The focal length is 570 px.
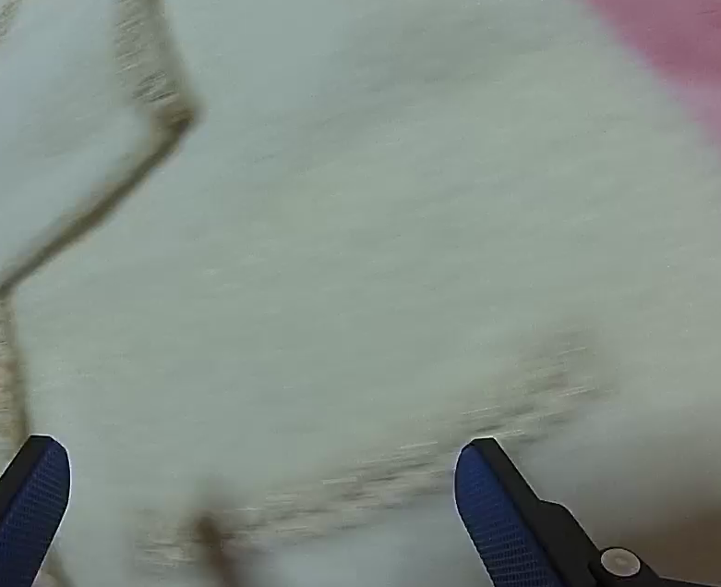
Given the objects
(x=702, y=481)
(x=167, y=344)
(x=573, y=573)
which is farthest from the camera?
(x=167, y=344)

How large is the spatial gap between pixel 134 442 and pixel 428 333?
0.10 m

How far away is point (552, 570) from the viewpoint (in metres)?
0.08

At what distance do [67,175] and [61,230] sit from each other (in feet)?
0.07

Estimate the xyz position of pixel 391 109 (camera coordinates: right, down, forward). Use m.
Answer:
(0.010, -0.053, 0.161)

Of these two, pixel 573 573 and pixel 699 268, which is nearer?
pixel 573 573

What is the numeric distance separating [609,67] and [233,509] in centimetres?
16.6

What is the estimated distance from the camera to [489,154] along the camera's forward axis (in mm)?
150

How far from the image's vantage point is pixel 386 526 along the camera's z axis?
0.14 m

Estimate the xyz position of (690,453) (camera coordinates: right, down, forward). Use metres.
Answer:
(0.083, 0.038, 0.120)

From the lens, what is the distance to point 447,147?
0.15 m

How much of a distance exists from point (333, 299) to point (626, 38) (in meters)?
0.12

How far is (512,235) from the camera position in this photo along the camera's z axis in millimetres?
145

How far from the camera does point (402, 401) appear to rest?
0.471 ft

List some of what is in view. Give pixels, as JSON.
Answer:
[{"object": "cardigan", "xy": [331, 220]}]

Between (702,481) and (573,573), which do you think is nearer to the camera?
(573,573)

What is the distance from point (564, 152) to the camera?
14.4cm

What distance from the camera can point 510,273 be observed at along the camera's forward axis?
5.63 inches
